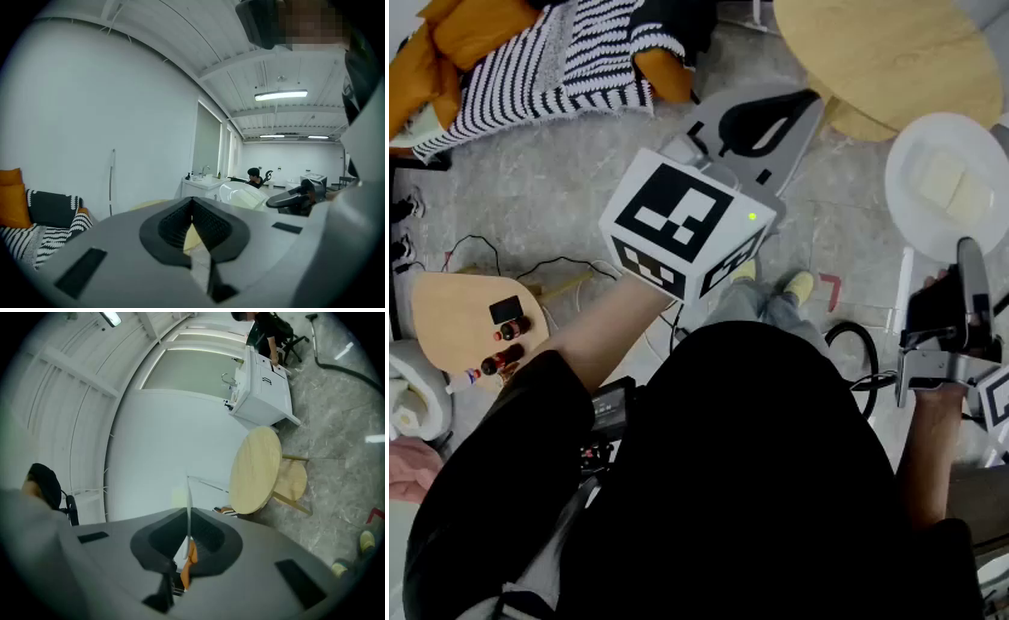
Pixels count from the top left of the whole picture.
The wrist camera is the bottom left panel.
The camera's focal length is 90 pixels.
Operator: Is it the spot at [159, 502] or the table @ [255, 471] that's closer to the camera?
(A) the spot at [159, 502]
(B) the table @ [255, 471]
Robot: (B)
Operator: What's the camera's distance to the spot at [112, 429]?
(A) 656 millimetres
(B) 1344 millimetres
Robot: (B)
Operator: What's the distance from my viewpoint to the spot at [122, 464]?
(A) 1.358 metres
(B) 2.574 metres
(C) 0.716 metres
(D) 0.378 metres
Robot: (A)
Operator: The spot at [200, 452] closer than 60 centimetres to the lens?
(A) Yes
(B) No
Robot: (B)
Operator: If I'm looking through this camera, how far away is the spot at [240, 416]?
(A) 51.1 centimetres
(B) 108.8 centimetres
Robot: (B)
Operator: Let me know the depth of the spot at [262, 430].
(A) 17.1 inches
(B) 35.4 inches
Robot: (A)
